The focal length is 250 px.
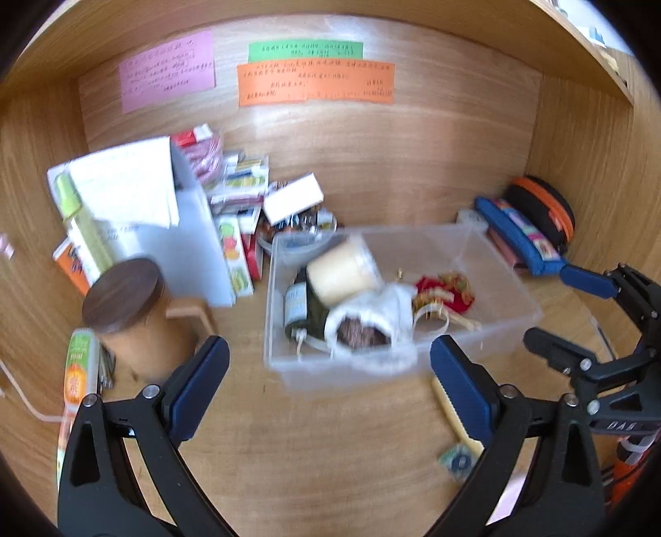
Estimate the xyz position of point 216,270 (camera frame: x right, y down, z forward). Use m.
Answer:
(-0.131, 0.004, 0.272)

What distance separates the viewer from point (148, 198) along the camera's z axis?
0.159 m

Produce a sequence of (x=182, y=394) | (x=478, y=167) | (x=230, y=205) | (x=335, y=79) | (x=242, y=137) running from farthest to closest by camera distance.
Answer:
1. (x=478, y=167)
2. (x=242, y=137)
3. (x=335, y=79)
4. (x=230, y=205)
5. (x=182, y=394)

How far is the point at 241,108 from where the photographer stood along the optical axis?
0.879 ft

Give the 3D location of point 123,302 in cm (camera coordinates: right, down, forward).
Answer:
(-16.0, 2.8, 14.6)

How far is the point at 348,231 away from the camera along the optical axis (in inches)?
11.32

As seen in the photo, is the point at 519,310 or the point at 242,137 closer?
the point at 519,310

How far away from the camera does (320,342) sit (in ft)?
0.676

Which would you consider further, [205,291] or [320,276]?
[205,291]

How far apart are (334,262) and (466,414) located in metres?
0.197

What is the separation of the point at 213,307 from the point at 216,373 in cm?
23.0

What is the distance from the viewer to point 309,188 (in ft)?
0.952

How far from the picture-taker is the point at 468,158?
14.39 inches

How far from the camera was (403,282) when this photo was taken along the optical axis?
0.324 m

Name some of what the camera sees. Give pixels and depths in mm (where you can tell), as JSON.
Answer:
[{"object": "clear bin", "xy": [486, 264]}, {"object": "white drawstring pouch", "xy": [367, 325], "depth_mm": 205}, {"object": "cream jar", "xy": [343, 269], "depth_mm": 244}, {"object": "red pouch", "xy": [448, 286], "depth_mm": 295}, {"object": "yellowish tube", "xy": [454, 412]}, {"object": "dark bottle", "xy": [295, 306], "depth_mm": 244}]

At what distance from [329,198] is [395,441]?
33.1 centimetres

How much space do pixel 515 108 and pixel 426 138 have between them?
8.36 inches

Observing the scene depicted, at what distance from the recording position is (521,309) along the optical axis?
20.8cm
